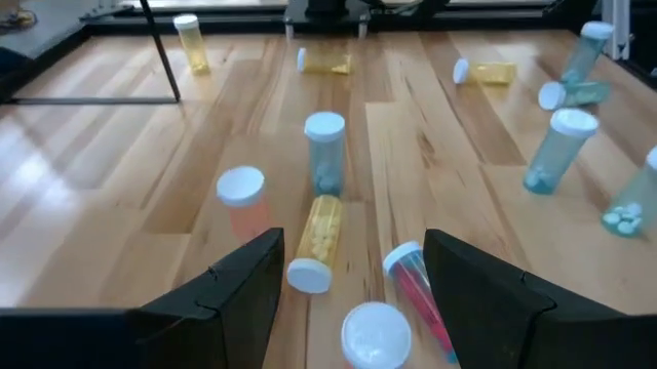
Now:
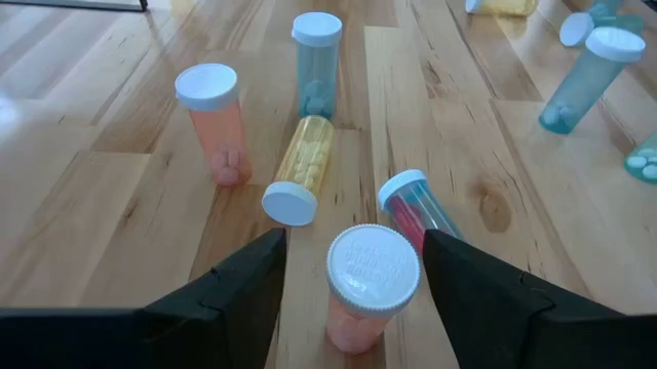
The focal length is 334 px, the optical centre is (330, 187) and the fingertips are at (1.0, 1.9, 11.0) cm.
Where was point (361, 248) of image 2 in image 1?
[367, 323]
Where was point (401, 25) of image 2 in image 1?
[398, 99]
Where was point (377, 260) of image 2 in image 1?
[379, 332]
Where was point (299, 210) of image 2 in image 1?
[317, 282]
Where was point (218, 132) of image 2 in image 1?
[249, 221]
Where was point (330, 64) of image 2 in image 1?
[335, 152]
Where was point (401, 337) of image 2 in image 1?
out of view
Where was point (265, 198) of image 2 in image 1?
[289, 272]
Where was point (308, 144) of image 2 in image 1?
[322, 218]
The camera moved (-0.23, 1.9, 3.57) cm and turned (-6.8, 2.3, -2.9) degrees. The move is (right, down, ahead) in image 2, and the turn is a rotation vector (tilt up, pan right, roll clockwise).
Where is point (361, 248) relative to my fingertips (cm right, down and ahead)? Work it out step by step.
In image 1: (367, 323)
Lens distortion: small
Without the rotation = (367, 323) rotated by (6.8, -2.3, 2.9) degrees = (347, 280)
Shift in y = 280 - 248 = 32 px
Pixels from centre = 280 - 187 = 93 px
Depth = (focal length * move down - pixels from centre * move ahead) / shift = (334 * 1.9 - 93 * 3.57) / 32 = (634.6 - 332.01) / 32 = 302.59 / 32 = 9.5 cm
Right of the camera = (x - centre x) * depth / focal length = (361 - 330) * 9.5 / 334 = 0.9 cm
Down from the camera = (y - centre y) * depth / focal length = (248 - 187) * 9.5 / 334 = 1.7 cm
From the fingertips = (right, down, depth) - fingertips = (0.9, 1.7, 9.5) - (1.0, 1.9, 11.0) = (-0.1, -0.2, -1.5) cm
Between the fingers? yes
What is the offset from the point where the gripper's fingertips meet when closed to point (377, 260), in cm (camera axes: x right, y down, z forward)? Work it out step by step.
In image 1: (379, 332)
Lens distortion: small
Without the rotation = (379, 332) rotated by (6.8, -2.3, 2.9) degrees = (358, 288)
Shift in y = 288 - 260 = 28 px
Pixels from centre = 288 - 187 = 101 px
Depth = (focal length * move down - pixels from centre * move ahead) / shift = (334 * 1.9 - 101 * 3.57) / 28 = (634.6 - 360.57) / 28 = 274.03 / 28 = 9.8 cm
Right of the camera = (x - centre x) * depth / focal length = (377 - 330) * 9.8 / 334 = 1.4 cm
Down from the camera = (y - centre y) * depth / focal length = (260 - 187) * 9.8 / 334 = 2.1 cm
From the fingertips = (right, down, depth) - fingertips = (1.4, 2.1, 9.8) - (1.0, 1.9, 11.0) = (0.4, 0.2, -1.2) cm
Between the fingers? yes
